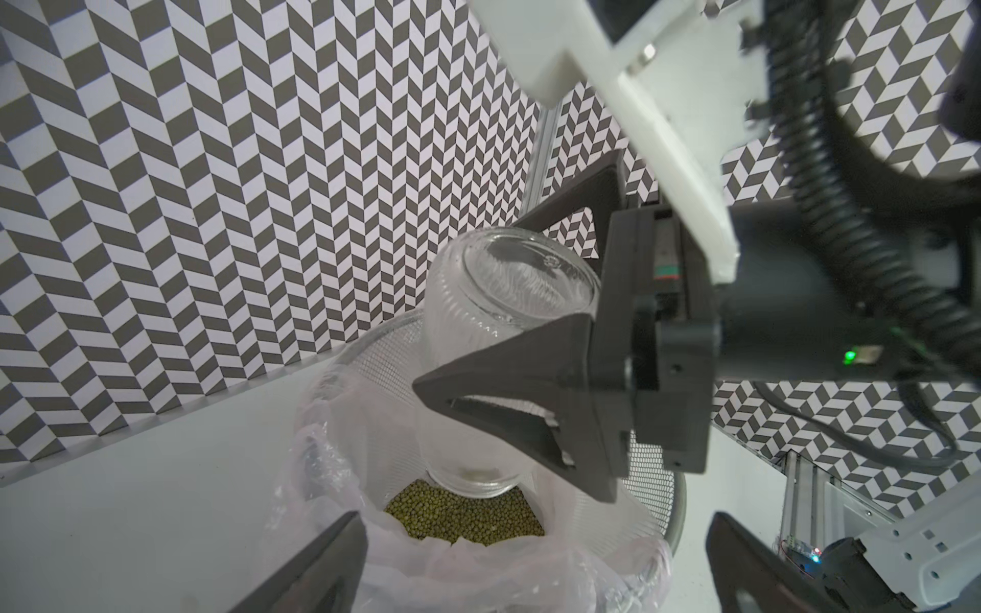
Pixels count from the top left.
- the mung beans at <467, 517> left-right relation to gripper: Left
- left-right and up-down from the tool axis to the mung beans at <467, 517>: Left: 49 millimeters, then down: 243 millimeters
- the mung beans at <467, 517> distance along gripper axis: 173 millimeters
